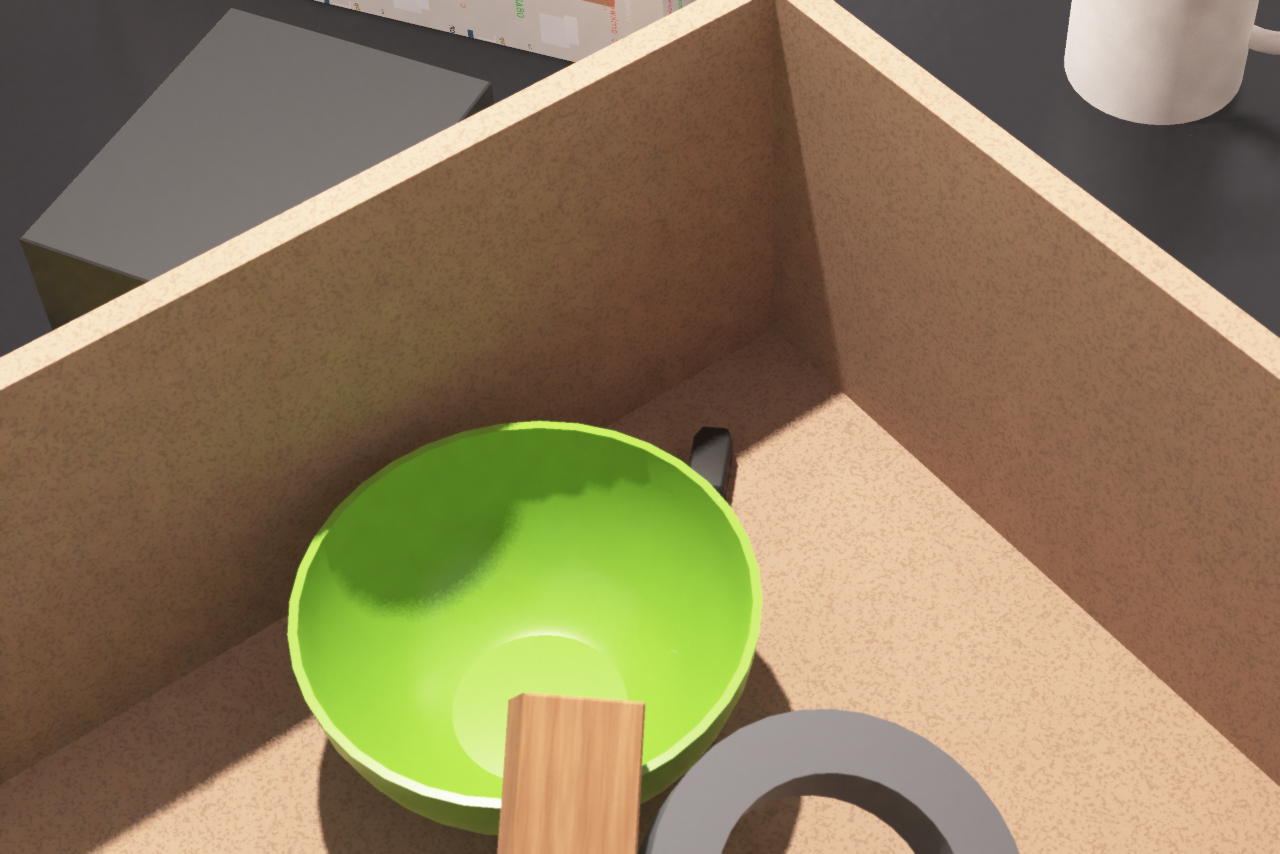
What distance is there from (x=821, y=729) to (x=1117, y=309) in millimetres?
155

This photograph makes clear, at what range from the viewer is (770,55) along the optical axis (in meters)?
0.760

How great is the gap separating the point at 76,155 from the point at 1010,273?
0.447 metres

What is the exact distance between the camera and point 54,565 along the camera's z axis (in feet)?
2.280

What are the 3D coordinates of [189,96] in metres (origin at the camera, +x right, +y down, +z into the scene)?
(-0.182, -0.134, 0.891)

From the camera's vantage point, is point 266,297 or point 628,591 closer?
point 266,297

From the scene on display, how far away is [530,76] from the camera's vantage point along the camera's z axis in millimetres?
976

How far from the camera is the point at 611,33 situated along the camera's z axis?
0.958 meters

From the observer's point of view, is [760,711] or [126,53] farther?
[126,53]

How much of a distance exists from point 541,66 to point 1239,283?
31.9 centimetres

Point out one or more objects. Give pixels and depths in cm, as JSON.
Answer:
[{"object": "bowl", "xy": [520, 607], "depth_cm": 77.5}]

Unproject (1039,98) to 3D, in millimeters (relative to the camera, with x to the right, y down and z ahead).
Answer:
(173, -142, 951)

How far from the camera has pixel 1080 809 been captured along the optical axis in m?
0.720

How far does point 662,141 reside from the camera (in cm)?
75.2

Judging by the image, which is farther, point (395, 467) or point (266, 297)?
point (395, 467)

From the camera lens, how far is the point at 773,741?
0.648 m

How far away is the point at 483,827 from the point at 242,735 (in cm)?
12.1

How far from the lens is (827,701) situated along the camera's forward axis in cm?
75.2
